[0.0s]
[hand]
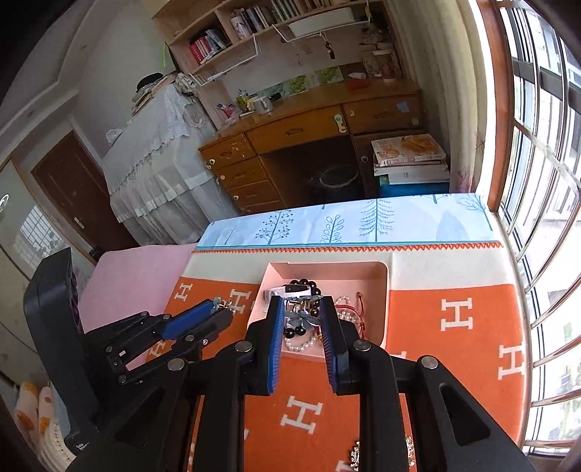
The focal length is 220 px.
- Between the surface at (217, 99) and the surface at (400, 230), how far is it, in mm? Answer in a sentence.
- As the crow flies, the surface at (400, 230) to the surface at (217, 99) is 1461mm.
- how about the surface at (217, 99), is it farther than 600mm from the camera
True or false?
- True.
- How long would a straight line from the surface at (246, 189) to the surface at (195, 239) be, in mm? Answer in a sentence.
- The real-world distance between the surface at (246, 189) and the surface at (195, 239) is approximately 665mm.
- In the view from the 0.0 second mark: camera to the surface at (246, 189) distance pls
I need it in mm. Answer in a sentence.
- The camera sees the surface at (246, 189) at a depth of 1292mm.
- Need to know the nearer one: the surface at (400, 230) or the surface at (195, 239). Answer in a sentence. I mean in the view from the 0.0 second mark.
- Of the surface at (400, 230) and the surface at (195, 239), nearest the camera position is the surface at (400, 230).
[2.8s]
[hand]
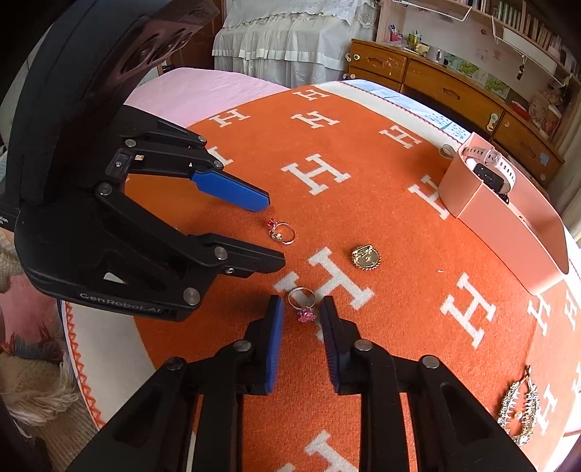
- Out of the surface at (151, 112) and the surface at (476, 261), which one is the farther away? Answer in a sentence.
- Comparing the surface at (151, 112) with the surface at (476, 261), the object at greater depth is the surface at (151, 112).
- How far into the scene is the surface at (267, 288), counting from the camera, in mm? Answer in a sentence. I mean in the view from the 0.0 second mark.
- The surface at (267, 288) sits 329mm from the camera.
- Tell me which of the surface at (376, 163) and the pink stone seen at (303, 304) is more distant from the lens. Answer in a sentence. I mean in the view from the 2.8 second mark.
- Checking the surface at (376, 163) against the pink stone seen at (303, 304), the farther from the camera turns out to be the surface at (376, 163).
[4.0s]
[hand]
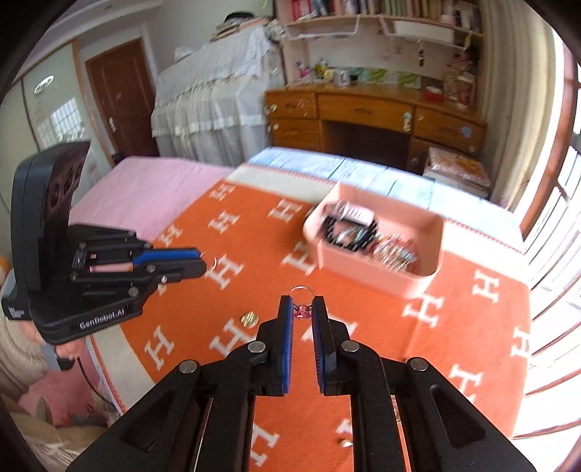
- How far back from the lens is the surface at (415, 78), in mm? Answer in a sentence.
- The surface at (415, 78) has a depth from the camera of 950mm.
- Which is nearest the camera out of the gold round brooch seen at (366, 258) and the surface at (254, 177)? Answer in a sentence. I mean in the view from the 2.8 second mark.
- The gold round brooch seen at (366, 258) and the surface at (254, 177) differ in depth, and the closer of them is the gold round brooch seen at (366, 258).
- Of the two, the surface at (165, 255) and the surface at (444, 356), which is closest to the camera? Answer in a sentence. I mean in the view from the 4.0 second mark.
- Of the surface at (165, 255) and the surface at (444, 356), the camera is closer to the surface at (165, 255).
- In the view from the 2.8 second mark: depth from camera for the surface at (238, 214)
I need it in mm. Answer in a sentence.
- Measured from the camera, the surface at (238, 214) is 165mm away.
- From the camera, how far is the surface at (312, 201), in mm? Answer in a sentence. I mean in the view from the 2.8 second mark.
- The surface at (312, 201) is at a depth of 172mm.
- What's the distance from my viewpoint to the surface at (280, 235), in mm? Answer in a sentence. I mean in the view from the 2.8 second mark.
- Relative to the camera, the surface at (280, 235) sits at a depth of 155mm.
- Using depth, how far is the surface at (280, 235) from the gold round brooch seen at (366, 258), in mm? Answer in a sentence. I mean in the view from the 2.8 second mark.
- The distance of the surface at (280, 235) from the gold round brooch seen at (366, 258) is about 61mm.
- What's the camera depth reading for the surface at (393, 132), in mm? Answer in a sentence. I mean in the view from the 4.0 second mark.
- The z-distance from the camera to the surface at (393, 132) is 965mm.
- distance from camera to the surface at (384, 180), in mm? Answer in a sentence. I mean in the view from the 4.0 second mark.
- In camera coordinates, the surface at (384, 180) has a depth of 416mm.
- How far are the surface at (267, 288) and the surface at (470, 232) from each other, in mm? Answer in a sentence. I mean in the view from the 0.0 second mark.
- The distance separating the surface at (267, 288) and the surface at (470, 232) is roughly 344mm.
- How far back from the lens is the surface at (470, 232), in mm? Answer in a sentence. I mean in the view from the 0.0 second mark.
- The surface at (470, 232) lies at roughly 287mm from the camera.
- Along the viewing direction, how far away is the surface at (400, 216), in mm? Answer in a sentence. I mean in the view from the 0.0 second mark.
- Measured from the camera, the surface at (400, 216) is 366mm away.
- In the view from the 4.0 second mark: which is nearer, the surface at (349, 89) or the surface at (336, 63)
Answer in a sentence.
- Of the surface at (349, 89) and the surface at (336, 63), nearest the camera position is the surface at (349, 89).
